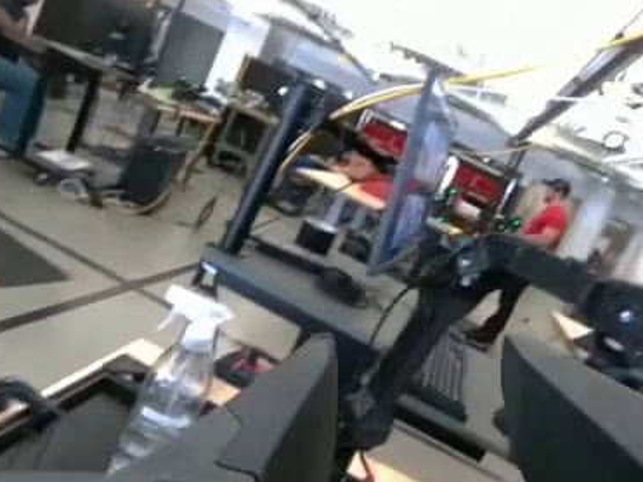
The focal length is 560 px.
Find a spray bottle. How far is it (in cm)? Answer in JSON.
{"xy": [167, 375], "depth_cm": 64.8}
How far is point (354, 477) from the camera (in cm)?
87.4
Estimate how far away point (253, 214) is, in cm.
124.6
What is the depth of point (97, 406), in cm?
80.1
